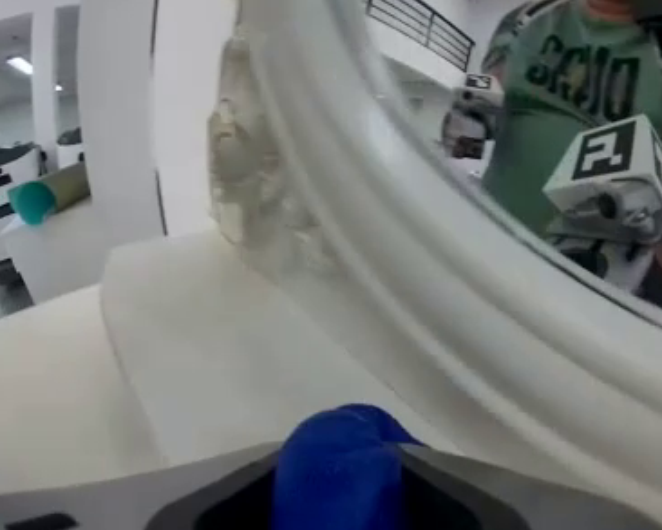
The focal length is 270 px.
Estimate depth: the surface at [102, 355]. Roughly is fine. 249 mm
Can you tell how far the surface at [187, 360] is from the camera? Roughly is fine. 152 mm
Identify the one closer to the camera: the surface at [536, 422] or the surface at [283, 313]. the surface at [536, 422]
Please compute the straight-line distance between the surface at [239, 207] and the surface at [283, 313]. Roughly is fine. 98 mm
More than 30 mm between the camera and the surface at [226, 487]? yes
